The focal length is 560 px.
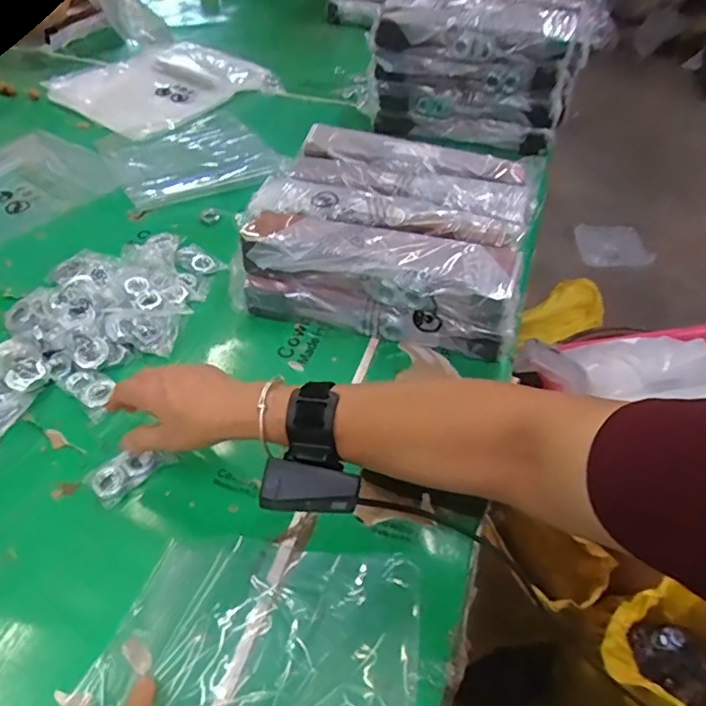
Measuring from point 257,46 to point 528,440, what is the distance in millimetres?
1478

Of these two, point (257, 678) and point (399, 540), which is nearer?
point (257, 678)

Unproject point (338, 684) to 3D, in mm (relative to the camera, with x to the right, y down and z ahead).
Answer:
(-11, 235, 394)

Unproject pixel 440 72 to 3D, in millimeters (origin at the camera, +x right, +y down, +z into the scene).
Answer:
(136, -435, 861)

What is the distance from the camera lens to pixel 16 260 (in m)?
0.711

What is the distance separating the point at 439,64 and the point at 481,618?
33.22 inches

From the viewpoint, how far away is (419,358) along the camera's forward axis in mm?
619

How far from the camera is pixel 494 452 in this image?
1.167ft

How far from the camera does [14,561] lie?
0.455 metres

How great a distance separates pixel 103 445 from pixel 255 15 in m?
1.392

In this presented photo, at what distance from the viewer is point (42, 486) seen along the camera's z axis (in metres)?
0.495

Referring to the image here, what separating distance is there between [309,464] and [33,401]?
1.063ft

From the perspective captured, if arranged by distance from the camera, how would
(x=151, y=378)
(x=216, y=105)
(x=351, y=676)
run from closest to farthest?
(x=351, y=676), (x=151, y=378), (x=216, y=105)

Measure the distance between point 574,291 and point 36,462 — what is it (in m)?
0.957

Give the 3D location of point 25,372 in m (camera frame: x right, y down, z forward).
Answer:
(-0.331, 0.020, 0.562)

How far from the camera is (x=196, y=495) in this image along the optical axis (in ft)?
1.628

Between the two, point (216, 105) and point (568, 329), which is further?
point (568, 329)

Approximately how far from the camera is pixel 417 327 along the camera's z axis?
2.031 ft

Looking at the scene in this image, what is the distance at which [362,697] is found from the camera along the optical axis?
1.262 feet

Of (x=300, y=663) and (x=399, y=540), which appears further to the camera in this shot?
(x=399, y=540)

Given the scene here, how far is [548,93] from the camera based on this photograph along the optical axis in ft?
2.824

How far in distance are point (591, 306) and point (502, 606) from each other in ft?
1.942

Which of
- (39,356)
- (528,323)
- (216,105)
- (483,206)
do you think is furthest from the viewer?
(528,323)
